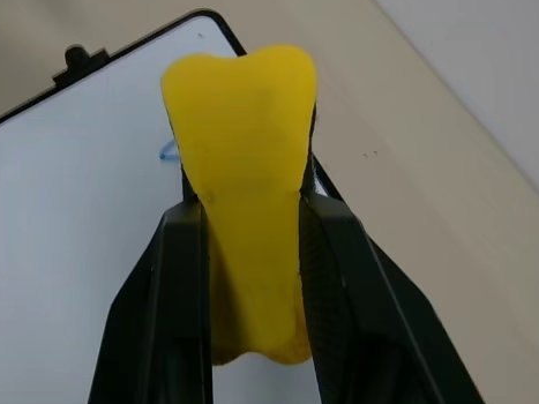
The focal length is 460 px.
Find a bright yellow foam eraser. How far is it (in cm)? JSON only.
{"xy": [240, 112], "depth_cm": 9.7}
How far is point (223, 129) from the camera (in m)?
0.10
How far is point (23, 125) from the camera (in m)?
0.25
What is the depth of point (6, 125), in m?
0.25
